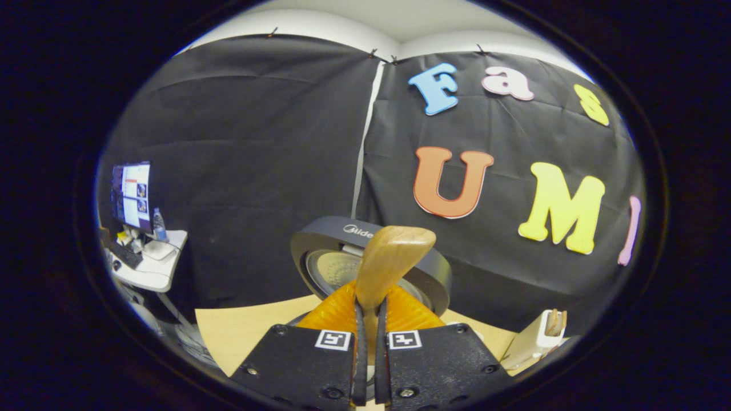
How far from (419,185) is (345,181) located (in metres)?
0.342

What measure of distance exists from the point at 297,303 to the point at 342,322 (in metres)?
0.471

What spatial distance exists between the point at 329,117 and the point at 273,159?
14.00 inches

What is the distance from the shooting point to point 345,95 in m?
0.752

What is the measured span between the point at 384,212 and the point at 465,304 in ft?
1.846

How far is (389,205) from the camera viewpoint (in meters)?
0.791

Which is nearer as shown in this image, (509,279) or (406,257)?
(406,257)

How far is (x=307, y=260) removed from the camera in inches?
7.84

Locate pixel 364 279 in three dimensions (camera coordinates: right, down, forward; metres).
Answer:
(-0.002, 0.045, 0.097)

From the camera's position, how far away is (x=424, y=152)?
0.716m

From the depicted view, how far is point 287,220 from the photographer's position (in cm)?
87.0

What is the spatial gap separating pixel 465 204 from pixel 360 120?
0.665m

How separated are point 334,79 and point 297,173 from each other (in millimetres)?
611

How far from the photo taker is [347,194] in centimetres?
87.2

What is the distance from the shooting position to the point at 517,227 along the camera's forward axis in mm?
471

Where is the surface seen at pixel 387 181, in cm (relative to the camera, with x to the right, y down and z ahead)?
(8.8, -14.2, 79.2)

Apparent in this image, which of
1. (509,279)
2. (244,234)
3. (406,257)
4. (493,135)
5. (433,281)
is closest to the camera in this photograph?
(406,257)

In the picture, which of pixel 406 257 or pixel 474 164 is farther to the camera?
pixel 474 164

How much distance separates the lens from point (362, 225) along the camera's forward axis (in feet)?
0.519

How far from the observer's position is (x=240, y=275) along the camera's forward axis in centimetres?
73.7

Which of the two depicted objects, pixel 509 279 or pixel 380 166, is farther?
pixel 380 166

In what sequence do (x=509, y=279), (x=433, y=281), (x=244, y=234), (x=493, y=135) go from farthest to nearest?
(x=244, y=234) > (x=493, y=135) > (x=509, y=279) > (x=433, y=281)

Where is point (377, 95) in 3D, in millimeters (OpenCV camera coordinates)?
(58, -718, 831)
